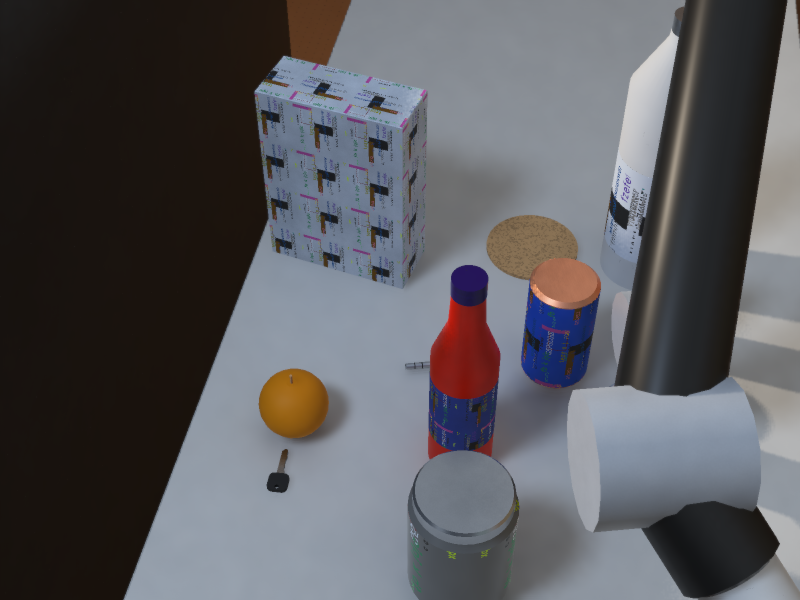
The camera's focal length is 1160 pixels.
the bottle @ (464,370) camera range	97 centimetres.
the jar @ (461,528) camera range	89 centimetres.
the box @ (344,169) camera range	115 centimetres.
